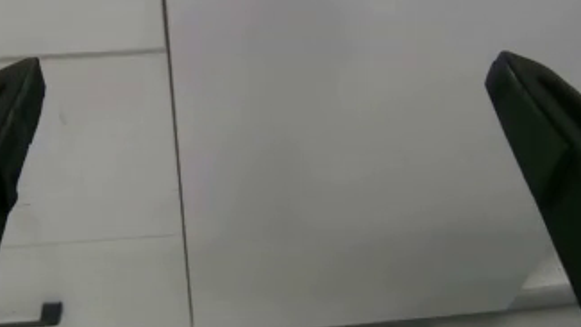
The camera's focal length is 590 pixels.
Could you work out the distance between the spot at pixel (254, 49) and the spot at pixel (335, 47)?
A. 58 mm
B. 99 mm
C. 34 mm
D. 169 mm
A.

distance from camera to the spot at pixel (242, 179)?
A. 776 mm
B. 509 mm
B.

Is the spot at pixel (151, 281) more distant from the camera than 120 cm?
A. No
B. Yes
A.

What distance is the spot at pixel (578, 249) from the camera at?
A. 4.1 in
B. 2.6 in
A.

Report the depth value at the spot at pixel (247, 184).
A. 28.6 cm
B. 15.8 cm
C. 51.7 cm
C.

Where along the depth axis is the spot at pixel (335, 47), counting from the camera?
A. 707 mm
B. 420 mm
B.

